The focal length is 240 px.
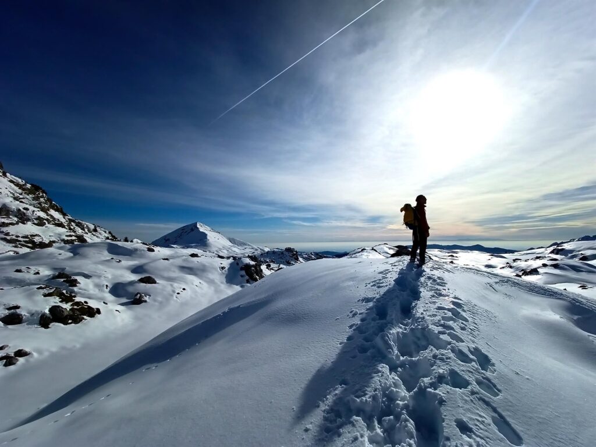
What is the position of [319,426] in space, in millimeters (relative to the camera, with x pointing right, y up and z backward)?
(315, -3013, -3582)

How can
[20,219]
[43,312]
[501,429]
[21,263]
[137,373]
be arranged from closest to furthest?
1. [501,429]
2. [137,373]
3. [43,312]
4. [21,263]
5. [20,219]

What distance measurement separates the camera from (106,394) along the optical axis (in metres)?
8.12

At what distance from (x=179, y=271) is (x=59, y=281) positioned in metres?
14.5

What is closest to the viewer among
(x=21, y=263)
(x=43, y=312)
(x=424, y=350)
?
(x=424, y=350)

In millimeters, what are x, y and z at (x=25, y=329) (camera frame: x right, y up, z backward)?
(-18950, -7398, -16844)

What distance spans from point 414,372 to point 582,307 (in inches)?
284

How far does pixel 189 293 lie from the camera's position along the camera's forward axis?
32000 millimetres

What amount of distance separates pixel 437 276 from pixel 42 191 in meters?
88.8

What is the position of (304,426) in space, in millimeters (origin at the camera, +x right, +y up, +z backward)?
(92, -3079, -3660)

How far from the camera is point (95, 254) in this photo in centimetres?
3559

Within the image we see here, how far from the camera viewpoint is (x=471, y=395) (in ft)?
11.9

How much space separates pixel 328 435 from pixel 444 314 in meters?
3.88

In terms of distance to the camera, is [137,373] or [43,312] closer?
[137,373]

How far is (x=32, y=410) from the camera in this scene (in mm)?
10789

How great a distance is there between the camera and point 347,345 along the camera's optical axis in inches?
208

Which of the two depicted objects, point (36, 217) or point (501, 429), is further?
point (36, 217)

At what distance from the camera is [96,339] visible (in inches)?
733

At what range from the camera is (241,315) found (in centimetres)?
1062

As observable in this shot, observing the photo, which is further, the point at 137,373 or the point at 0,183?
the point at 0,183

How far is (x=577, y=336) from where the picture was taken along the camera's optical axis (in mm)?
5852

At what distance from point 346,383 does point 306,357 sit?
1.35m

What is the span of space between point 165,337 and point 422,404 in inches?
536
